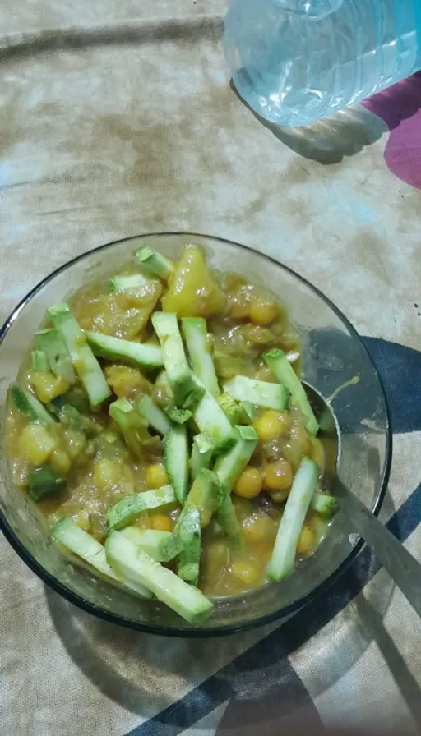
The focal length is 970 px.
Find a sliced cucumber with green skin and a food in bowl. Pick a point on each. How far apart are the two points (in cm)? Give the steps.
Sliced cucumber with green skin: at (293, 520), depth ≈ 34.0 cm
Food in bowl: at (171, 432), depth ≈ 34.9 cm
Difference across the image ≈ 5.3 cm
Depth difference = 34.9 - 34.0 = 0.9 cm
Straight-line distance = sqrt(difference across the image^2 + depth difference^2) = sqrt(5.3^2 + 0.9^2) = 5.4 cm
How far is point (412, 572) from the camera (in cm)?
30.4
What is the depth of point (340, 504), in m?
0.349
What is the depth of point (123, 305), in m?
0.362
